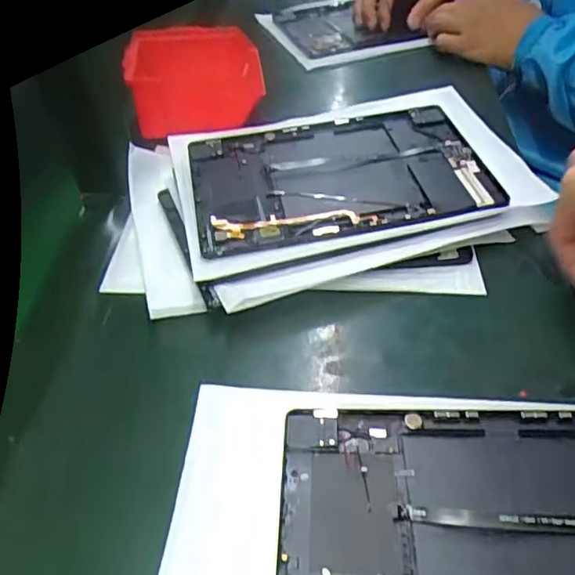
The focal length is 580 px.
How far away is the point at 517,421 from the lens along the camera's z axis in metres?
0.335

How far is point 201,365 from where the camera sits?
0.380 metres

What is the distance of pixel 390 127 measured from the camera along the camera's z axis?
52.8 cm

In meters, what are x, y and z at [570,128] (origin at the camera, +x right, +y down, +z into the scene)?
(0.317, -0.178, 0.649)

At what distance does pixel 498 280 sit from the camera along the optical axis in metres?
0.426

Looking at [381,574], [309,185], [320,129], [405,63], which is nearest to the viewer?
[381,574]

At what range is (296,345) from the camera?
1.295 ft

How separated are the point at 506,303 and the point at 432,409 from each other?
120 millimetres

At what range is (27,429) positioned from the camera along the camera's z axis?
34.9cm

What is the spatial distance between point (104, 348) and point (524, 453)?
0.269 meters

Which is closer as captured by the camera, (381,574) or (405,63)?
(381,574)

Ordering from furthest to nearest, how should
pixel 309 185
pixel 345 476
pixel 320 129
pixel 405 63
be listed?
pixel 405 63
pixel 320 129
pixel 309 185
pixel 345 476

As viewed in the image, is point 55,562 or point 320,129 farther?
point 320,129

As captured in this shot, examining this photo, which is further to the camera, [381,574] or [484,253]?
[484,253]

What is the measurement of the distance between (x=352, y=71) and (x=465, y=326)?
1.353ft

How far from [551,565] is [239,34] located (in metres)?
0.524

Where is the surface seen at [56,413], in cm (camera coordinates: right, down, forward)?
(-14.1, 7.7, 35.5)

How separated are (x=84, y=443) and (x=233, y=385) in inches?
3.68

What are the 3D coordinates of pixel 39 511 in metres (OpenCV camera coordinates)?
(-0.136, 0.123, 0.318)

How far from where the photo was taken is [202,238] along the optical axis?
1.416 ft

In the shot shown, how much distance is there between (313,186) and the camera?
472 millimetres

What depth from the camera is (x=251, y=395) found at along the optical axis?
357 millimetres

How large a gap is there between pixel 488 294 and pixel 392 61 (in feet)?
1.340
